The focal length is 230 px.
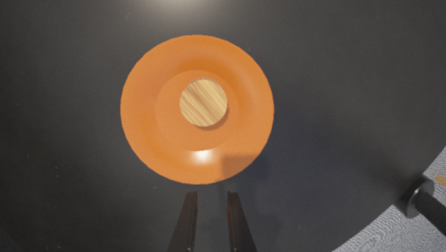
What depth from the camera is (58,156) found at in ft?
0.851

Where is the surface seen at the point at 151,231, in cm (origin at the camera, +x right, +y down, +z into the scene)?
(-10.3, 15.7, 30.4)

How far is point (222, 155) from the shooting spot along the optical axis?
0.859 ft

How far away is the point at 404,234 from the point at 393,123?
2456mm

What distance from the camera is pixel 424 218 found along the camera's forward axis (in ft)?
5.516

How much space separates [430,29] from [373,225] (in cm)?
193.4

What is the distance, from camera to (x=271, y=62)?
242mm

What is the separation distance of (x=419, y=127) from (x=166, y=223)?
0.429 meters

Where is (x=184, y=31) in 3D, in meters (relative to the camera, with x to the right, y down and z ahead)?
(-0.040, -0.099, 0.226)

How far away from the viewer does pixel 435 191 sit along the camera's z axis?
157.4 centimetres

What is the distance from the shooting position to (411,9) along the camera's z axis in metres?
0.228

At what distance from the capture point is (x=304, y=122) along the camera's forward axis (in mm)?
266

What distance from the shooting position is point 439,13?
23.0 centimetres

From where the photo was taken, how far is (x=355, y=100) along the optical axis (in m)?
0.263

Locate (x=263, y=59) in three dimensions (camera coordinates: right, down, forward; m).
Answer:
(0.045, -0.072, 0.241)
